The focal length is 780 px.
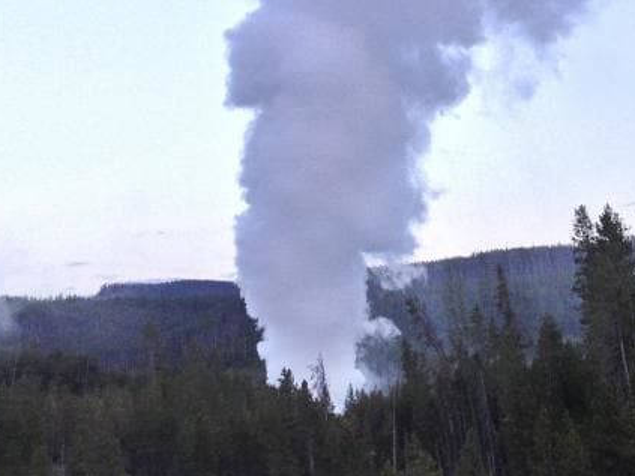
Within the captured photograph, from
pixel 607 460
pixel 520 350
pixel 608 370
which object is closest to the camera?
pixel 607 460

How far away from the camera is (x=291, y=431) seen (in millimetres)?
69528

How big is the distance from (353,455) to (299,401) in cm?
976

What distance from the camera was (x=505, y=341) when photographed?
212 feet

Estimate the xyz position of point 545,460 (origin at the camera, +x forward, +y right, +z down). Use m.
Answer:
(44.14, 13.06, 12.70)

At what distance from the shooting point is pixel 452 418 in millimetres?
73864

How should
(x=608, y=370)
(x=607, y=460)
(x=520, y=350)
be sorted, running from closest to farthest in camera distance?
1. (x=607, y=460)
2. (x=608, y=370)
3. (x=520, y=350)

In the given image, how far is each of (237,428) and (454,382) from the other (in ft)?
71.1

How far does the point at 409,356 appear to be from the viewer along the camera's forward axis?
7557 centimetres

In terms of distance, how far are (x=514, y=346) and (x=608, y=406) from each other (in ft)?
66.7

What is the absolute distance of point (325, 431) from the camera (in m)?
68.6

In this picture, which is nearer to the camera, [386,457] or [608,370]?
[608,370]

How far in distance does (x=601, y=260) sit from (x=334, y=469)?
29.3 m

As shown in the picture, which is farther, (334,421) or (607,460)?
(334,421)

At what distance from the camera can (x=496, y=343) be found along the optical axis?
68.9 m

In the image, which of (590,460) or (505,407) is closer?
(590,460)

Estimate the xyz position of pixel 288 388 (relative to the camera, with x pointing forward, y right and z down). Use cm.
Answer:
(7055, -254, 1355)

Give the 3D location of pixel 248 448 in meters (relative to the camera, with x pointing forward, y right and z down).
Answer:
(75.94, -6.65, 20.35)

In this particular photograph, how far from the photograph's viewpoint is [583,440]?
45.3m

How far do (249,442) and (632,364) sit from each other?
36.9 m

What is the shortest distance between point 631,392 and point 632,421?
7656 millimetres

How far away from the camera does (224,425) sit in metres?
79.5

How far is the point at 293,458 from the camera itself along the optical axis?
68.8 m
